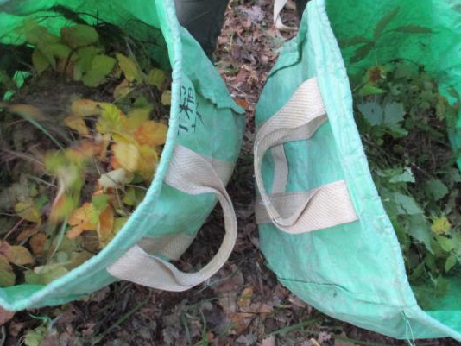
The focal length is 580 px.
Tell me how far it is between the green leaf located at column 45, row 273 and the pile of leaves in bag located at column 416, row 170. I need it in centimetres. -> 60.5cm.
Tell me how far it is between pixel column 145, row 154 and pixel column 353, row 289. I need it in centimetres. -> 33.1cm.
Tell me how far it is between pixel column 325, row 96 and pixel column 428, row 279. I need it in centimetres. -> 37.6cm.
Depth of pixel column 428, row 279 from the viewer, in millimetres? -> 910mm.
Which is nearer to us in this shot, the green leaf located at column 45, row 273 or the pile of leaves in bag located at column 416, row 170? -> The green leaf.
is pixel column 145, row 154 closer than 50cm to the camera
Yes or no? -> No.
